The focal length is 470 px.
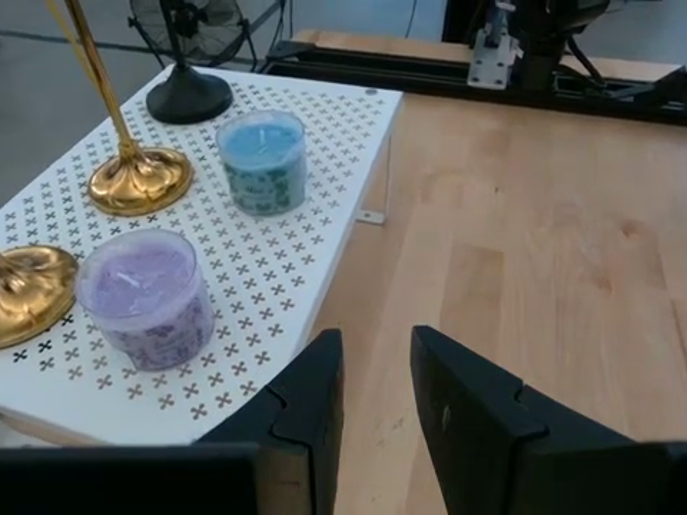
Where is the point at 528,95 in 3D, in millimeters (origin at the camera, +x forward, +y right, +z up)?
(622, 245, 216)

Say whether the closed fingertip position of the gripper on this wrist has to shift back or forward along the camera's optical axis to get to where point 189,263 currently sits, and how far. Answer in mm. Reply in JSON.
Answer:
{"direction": "forward", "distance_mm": 87}

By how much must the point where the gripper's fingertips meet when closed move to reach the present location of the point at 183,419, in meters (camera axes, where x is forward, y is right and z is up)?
(0.082, -0.074, -0.048)

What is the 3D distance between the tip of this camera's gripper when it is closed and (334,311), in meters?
0.294

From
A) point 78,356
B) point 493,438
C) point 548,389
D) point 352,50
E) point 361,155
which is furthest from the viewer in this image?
point 352,50

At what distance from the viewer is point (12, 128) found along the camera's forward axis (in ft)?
7.179

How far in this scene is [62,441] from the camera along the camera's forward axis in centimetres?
19.7

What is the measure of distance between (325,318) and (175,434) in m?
0.217

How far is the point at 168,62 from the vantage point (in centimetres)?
256.7

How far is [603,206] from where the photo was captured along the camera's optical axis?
0.493m

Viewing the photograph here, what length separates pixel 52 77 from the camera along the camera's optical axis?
254.0cm

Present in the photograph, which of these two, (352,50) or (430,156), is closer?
(430,156)

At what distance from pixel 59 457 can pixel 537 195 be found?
0.532 metres

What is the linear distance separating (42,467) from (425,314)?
378 mm

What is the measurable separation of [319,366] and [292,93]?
1.119 ft

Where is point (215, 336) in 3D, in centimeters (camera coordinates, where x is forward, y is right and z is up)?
(22.2, -6.2, -3.8)

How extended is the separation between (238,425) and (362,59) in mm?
712

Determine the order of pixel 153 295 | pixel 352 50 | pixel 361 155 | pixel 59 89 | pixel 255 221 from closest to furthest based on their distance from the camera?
pixel 153 295 → pixel 255 221 → pixel 361 155 → pixel 352 50 → pixel 59 89

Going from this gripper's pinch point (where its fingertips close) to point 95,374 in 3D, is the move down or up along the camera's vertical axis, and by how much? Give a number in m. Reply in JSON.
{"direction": "down", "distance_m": 0.033}

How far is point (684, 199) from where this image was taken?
50.0 centimetres

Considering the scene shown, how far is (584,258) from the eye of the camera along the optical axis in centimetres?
44.3

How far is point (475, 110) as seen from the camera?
2.056 feet

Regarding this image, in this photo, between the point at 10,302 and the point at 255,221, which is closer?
the point at 10,302

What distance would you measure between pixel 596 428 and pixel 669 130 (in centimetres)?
66.9

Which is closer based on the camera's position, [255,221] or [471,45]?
[255,221]

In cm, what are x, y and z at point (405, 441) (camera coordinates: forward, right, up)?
(32.4, 4.3, -12.9)

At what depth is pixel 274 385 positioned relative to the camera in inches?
2.93
